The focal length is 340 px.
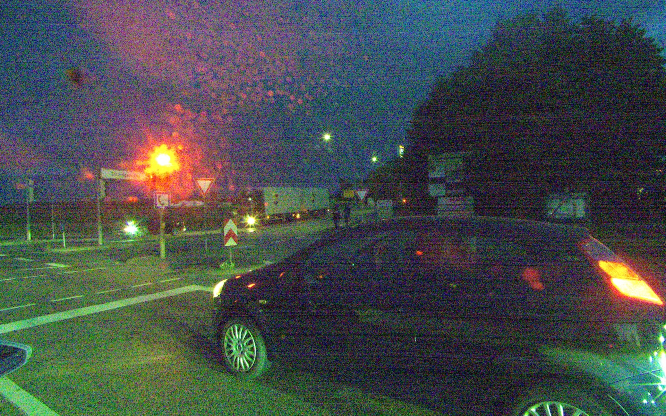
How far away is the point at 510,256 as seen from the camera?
2145 mm

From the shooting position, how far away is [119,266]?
10521mm

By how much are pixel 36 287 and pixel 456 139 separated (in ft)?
79.2

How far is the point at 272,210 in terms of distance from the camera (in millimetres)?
36298

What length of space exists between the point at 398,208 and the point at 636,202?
25539 mm

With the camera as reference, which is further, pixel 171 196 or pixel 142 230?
pixel 142 230

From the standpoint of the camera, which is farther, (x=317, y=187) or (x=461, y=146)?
(x=317, y=187)

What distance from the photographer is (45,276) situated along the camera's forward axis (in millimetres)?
8713

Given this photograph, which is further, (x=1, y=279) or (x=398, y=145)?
(x=398, y=145)

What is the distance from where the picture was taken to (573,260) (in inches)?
75.2

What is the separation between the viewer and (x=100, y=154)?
1710 cm

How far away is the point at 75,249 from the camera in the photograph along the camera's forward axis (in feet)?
51.4

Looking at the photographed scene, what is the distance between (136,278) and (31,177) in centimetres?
1917

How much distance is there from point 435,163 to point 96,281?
73.4 ft

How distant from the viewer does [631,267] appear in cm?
193

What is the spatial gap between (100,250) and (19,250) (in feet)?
11.7

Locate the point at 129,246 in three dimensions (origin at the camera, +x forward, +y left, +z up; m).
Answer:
(16.86, 10.09, -1.54)

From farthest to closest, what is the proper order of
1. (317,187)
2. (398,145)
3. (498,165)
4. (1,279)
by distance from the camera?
(398,145) > (317,187) > (498,165) > (1,279)

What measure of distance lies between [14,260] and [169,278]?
7.94 meters

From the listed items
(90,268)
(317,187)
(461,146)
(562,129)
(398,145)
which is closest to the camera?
(90,268)

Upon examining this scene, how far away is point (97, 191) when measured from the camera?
55.9 ft

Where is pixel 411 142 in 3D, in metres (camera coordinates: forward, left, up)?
(27.03, -6.17, 5.48)

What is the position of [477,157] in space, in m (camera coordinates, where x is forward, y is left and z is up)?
(20.70, -8.76, 3.34)
